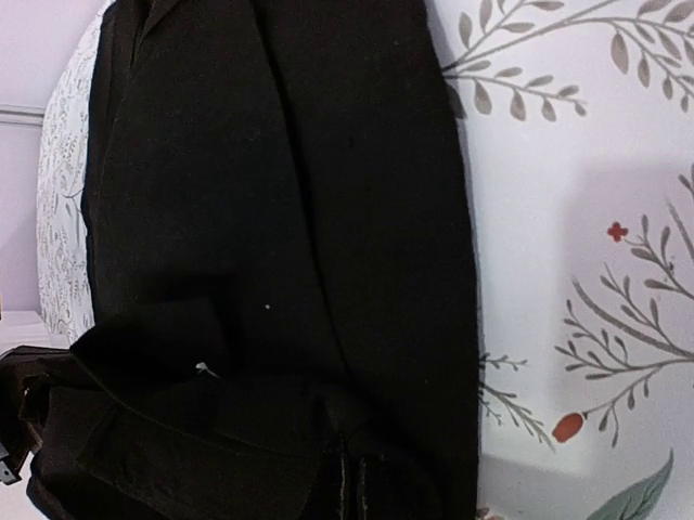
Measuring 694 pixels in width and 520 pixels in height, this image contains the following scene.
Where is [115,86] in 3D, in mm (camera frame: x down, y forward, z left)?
(-111, 188, 150)

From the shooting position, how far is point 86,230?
25.3 cm

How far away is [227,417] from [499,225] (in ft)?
0.35

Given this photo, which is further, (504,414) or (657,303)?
(504,414)

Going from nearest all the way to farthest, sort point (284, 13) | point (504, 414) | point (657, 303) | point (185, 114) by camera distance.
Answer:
point (657, 303), point (504, 414), point (284, 13), point (185, 114)

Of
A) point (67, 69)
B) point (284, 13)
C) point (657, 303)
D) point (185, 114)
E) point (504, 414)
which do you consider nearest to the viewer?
point (657, 303)

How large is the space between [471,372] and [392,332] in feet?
0.07

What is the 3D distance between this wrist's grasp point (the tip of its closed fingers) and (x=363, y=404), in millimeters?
13

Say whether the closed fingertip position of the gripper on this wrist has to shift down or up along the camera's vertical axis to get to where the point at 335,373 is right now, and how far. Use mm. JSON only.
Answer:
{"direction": "up", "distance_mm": 20}

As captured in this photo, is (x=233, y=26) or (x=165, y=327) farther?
(x=165, y=327)

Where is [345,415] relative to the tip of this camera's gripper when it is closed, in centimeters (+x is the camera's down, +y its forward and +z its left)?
(-1.0, 0.0, 0.2)

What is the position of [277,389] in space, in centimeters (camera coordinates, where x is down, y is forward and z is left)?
(4.2, 11.1, 2.3)

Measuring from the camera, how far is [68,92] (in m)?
0.33

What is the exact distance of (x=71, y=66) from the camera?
13.41 inches

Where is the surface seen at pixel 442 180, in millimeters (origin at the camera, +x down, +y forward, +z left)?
(-18, 82, -22)

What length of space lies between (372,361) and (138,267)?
0.12 m

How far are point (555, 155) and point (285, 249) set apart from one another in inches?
2.96

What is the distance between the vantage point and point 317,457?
0.10 meters

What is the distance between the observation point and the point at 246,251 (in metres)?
0.11

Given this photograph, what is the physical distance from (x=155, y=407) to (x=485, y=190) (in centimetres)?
14.1

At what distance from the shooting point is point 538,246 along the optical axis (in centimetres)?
7.2

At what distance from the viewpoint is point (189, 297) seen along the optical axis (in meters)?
0.13

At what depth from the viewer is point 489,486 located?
7.9 centimetres

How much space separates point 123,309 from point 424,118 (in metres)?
0.17

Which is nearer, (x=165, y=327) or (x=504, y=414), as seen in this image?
(x=504, y=414)

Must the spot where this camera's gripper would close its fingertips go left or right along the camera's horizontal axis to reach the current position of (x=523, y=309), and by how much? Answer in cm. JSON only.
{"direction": "right", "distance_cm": 3.7}

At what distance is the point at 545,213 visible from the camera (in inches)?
2.80
